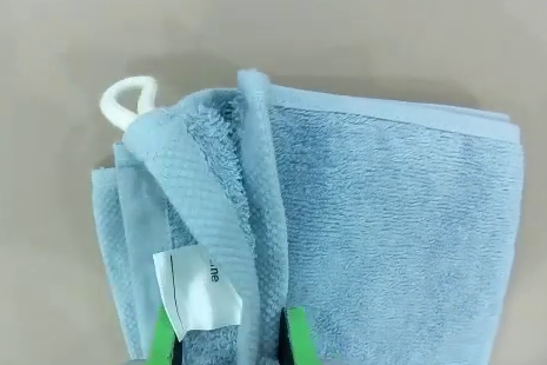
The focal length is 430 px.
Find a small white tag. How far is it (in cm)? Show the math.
Position in the image: (201, 302)
Edge pixels: (186, 246), (210, 328)
Span in the image = √((210 − 186)² + (328 − 246)²) = 85 px
Actual span ≈ 2.8 cm
Depth = focal length × actual span ÷ span in the image = 430 × 2.8 ÷ 85 = 14.2 cm
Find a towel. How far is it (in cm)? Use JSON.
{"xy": [366, 213], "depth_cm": 14.5}
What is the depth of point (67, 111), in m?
0.159
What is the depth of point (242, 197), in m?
0.131
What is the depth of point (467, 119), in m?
0.134
